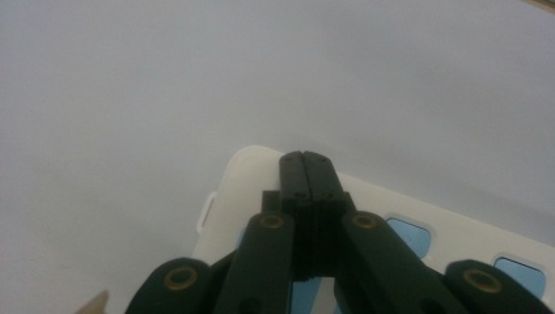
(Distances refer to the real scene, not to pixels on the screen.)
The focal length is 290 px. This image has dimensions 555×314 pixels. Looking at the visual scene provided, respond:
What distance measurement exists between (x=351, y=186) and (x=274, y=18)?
10.4 centimetres

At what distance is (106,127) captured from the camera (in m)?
0.150

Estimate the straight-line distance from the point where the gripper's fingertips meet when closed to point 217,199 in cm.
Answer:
3.5

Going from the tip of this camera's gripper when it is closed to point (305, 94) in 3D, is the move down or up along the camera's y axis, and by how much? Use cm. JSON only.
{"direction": "up", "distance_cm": 3.9}

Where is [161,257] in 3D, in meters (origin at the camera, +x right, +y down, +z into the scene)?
(-0.056, 0.049, 0.138)

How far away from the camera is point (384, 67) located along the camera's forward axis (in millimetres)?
150

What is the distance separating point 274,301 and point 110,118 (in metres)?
0.142

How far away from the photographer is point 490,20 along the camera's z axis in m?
0.153

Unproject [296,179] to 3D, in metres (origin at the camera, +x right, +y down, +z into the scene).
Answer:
(0.006, 0.007, 0.088)

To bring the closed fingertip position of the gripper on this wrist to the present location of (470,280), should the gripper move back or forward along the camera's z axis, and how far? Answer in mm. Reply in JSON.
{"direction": "back", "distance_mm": 58}

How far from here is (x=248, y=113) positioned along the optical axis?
0.487 feet

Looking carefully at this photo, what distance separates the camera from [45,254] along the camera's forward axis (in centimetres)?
14.0

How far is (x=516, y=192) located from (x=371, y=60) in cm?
9.7

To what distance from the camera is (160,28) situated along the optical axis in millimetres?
157

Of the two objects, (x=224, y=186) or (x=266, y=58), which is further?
(x=266, y=58)

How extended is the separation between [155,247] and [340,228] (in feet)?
0.343

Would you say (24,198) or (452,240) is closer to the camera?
(452,240)

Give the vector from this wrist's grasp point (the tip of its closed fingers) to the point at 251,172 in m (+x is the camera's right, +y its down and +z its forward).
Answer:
(-0.019, 0.000, 0.003)

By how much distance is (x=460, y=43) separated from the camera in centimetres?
15.1

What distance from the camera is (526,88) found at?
0.146 meters

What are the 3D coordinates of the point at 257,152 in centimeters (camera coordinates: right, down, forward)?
(-0.8, -0.2, 11.7)

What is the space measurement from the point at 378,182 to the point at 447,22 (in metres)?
0.096

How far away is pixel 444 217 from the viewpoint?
109 millimetres

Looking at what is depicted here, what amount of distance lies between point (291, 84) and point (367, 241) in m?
0.104

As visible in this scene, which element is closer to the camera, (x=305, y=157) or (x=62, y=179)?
(x=305, y=157)
